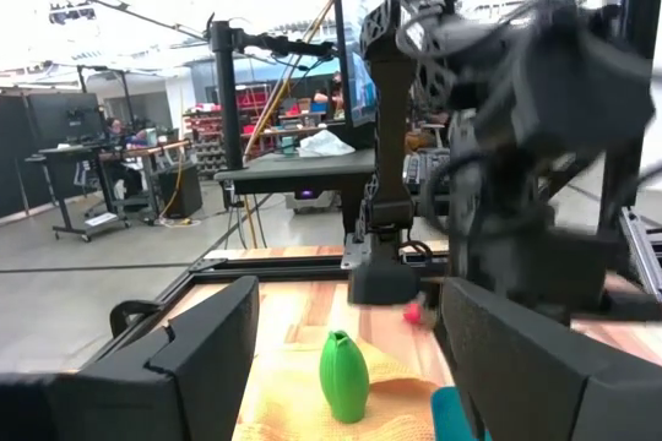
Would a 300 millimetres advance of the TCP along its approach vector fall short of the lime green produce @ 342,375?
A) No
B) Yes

A

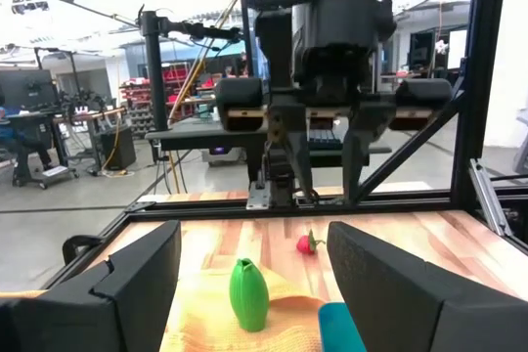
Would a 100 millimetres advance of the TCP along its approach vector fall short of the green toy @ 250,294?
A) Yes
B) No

A

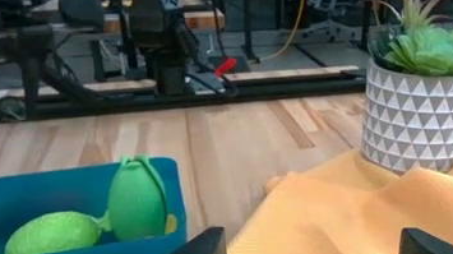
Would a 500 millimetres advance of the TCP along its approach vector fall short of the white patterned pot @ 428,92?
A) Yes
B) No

B

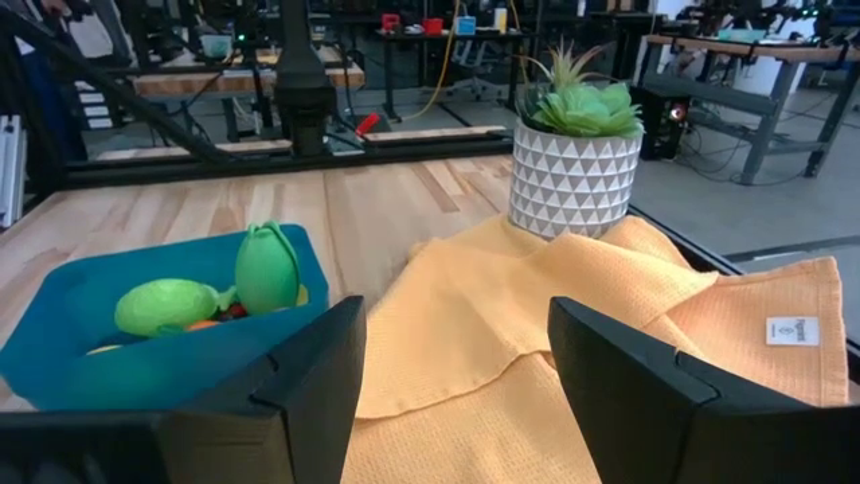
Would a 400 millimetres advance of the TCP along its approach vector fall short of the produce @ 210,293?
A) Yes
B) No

B

